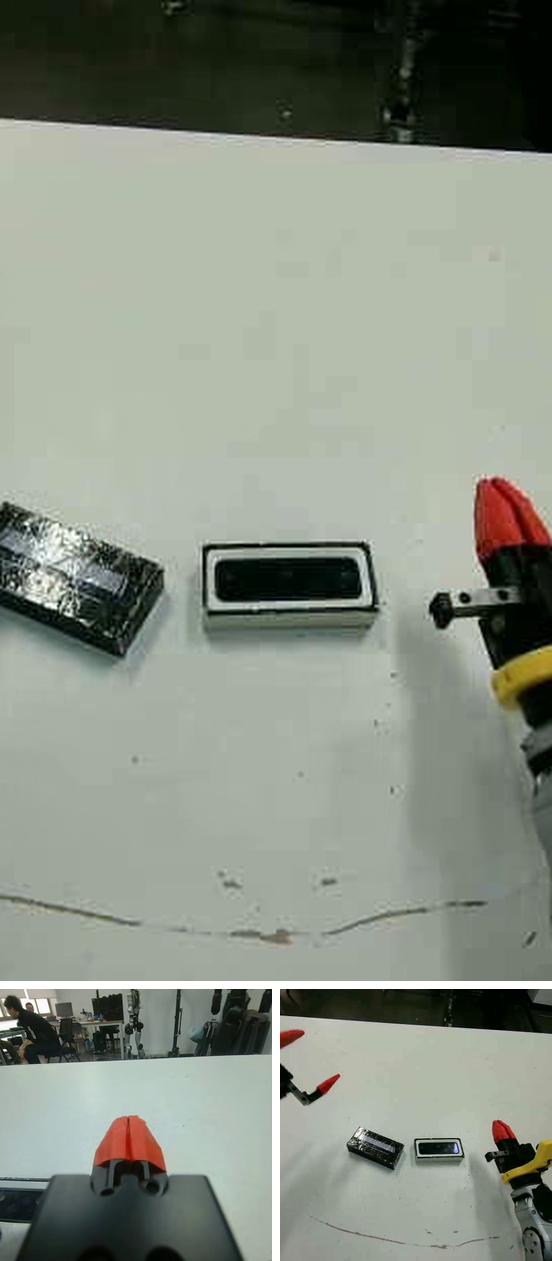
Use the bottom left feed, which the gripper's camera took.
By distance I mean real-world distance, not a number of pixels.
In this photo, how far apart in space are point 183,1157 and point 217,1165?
0.04 meters

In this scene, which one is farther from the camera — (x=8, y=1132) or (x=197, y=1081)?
(x=197, y=1081)

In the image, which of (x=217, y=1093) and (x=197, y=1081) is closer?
(x=217, y=1093)

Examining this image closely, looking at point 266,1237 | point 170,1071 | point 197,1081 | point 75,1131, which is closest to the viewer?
point 266,1237

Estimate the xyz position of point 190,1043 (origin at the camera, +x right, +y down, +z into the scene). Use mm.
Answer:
(866, -1290, 2824)

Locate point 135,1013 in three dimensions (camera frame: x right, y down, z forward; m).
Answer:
(-0.007, -1.474, 2.337)

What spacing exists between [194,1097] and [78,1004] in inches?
156.90

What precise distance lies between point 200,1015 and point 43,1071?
280.6cm

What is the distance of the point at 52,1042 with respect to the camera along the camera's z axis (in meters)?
2.39

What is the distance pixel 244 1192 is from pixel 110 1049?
375.9 cm

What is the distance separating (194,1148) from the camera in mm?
205

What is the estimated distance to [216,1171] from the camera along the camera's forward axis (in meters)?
0.17

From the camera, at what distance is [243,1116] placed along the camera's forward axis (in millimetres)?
262

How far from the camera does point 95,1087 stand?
399mm

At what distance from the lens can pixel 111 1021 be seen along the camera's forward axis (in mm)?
2899

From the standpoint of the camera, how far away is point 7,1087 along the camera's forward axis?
43.3 centimetres

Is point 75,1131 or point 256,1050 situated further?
point 256,1050

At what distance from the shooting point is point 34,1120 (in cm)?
28.0

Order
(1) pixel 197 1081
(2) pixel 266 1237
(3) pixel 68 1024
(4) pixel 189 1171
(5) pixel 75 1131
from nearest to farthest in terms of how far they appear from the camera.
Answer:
(2) pixel 266 1237, (4) pixel 189 1171, (5) pixel 75 1131, (1) pixel 197 1081, (3) pixel 68 1024

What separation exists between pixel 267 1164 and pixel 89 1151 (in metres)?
0.20

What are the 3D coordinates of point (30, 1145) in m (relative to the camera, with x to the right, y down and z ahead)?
(-0.145, 0.028, 0.224)

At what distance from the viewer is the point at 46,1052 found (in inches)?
95.68

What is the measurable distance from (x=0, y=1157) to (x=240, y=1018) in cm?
195.0
